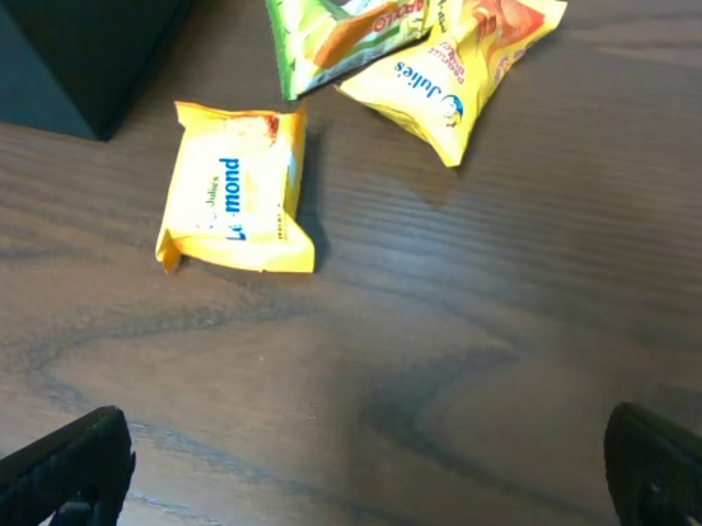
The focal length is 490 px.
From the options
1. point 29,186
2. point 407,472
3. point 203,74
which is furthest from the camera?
point 203,74

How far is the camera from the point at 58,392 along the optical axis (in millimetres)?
181

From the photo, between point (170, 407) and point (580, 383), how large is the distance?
0.151 meters

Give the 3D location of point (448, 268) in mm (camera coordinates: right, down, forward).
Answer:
(41, 2, 203)

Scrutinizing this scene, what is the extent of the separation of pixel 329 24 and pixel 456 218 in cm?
10.7

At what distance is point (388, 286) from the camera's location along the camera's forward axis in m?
0.199

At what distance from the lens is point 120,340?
7.45 inches

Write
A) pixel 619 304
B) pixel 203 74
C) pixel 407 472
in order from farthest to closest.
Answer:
pixel 203 74 → pixel 619 304 → pixel 407 472

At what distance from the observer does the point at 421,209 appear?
0.216 meters

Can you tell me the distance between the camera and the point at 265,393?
180 millimetres

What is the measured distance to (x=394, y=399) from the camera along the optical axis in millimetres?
178

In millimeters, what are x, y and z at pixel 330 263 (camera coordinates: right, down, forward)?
(-8, 0, 204)

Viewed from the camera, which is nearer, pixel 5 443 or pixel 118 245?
pixel 5 443

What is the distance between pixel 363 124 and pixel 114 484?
18.9 cm

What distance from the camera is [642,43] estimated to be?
265 millimetres

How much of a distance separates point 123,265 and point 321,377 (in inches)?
3.76

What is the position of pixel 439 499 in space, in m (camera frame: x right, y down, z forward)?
(0.030, 0.079, 0.163)

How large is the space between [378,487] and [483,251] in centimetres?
10.2

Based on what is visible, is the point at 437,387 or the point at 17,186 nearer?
the point at 437,387

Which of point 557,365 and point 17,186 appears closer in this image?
point 557,365

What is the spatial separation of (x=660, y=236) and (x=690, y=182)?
37 mm

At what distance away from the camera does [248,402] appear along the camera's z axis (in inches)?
7.02

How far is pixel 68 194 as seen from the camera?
0.221 metres
